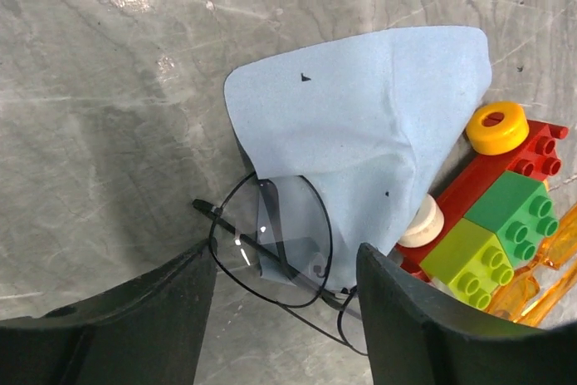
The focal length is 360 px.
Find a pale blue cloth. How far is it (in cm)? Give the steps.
Location: (358, 128)
Endpoints: (347, 38), (400, 235)
Size in pixels = sqrt((400 - 347)**2 + (235 - 38)**2) = 204 px
Real size ~ 8.8 cm
Distance = focal length * real size / size in pixels = 360 * 8.8 / 204 = 15.5 cm
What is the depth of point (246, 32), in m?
0.13
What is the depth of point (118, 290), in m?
0.09
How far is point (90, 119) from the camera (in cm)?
11.7
